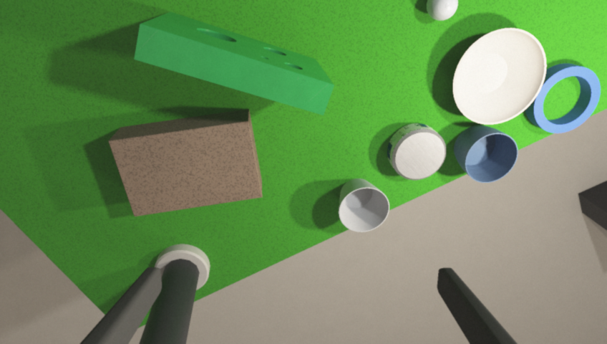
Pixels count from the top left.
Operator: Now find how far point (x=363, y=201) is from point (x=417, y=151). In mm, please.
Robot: 125
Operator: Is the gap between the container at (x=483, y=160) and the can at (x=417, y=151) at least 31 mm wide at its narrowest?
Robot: No
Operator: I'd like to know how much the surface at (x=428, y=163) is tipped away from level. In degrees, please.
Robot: 0
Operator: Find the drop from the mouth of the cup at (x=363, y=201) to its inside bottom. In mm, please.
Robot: 54
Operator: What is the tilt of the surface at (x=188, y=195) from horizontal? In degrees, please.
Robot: 0
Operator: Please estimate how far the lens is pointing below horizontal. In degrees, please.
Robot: 64
